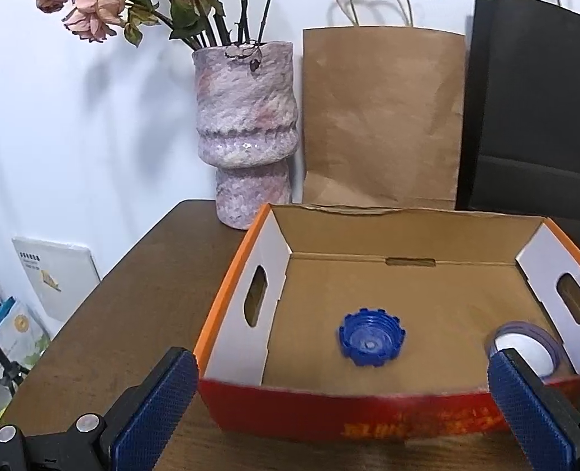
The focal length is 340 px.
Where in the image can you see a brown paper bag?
(380, 115)

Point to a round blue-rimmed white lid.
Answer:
[525,350]

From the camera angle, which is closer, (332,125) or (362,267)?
(362,267)

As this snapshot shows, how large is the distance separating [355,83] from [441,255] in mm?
230

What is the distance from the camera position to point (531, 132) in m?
0.301

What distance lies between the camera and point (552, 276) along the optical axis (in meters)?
0.281

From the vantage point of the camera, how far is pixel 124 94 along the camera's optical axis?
0.520 metres

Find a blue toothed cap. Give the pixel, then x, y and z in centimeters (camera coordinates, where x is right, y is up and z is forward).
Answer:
[371, 337], at (6.5, -8.3, 26.5)

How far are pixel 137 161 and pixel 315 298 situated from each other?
0.441 m

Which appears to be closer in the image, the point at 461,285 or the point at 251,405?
the point at 251,405

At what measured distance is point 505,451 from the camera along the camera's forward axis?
0.170m

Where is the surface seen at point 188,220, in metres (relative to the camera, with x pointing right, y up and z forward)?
(-0.152, 0.022, 0.498)

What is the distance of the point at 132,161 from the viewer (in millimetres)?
583

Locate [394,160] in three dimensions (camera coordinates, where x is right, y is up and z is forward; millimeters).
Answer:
(126, 93, 400)

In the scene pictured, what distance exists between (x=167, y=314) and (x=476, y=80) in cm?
42.1

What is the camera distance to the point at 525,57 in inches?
10.50

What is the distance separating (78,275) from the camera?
793mm

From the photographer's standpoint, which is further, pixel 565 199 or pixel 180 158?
pixel 180 158

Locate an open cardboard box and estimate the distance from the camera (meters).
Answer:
[321,410], 0.174 meters

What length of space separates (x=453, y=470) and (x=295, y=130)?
39.8cm

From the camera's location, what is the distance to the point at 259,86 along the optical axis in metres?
0.356

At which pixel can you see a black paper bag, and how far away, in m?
(557, 117), 0.282 m
